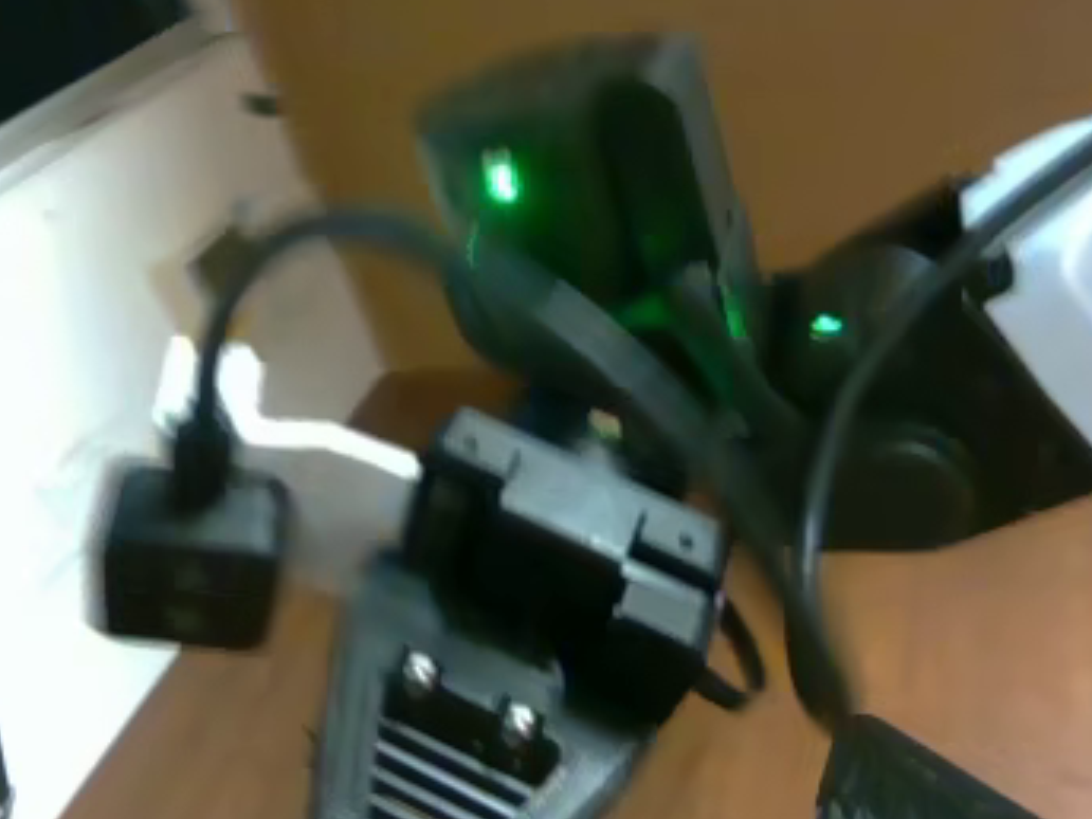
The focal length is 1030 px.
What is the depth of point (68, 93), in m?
0.807
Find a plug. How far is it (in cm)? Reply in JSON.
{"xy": [192, 557], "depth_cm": 22.1}
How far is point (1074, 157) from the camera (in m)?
0.215
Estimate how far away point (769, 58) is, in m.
0.792
